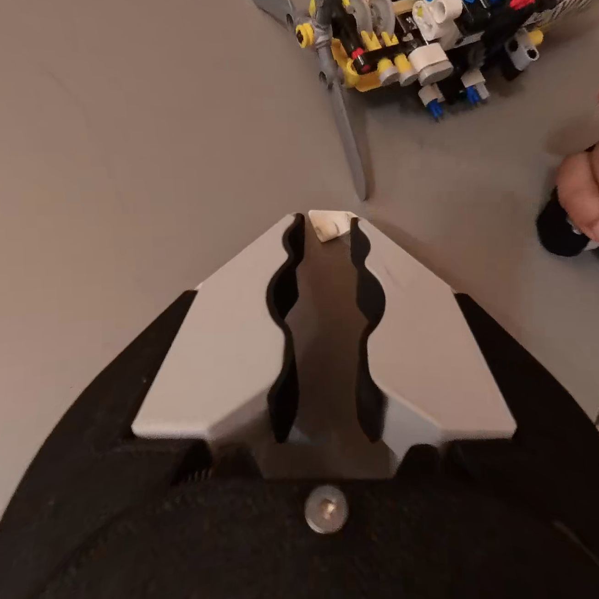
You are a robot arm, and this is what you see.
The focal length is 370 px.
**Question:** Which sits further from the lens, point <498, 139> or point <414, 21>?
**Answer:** point <498, 139>

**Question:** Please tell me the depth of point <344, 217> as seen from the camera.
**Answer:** 16 centimetres

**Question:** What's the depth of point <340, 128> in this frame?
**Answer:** 15 centimetres

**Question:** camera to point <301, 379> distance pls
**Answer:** 15 centimetres

